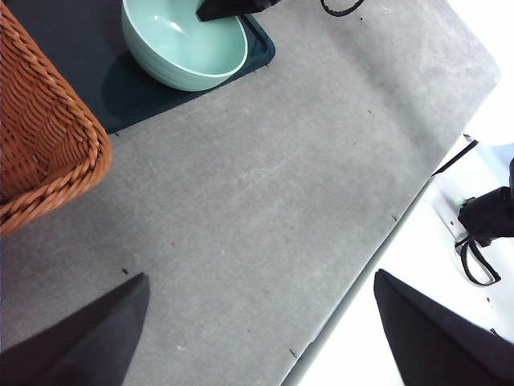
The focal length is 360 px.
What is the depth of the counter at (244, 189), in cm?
36.3
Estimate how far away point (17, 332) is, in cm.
23.9
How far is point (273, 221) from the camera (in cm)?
36.7
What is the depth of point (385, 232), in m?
0.437
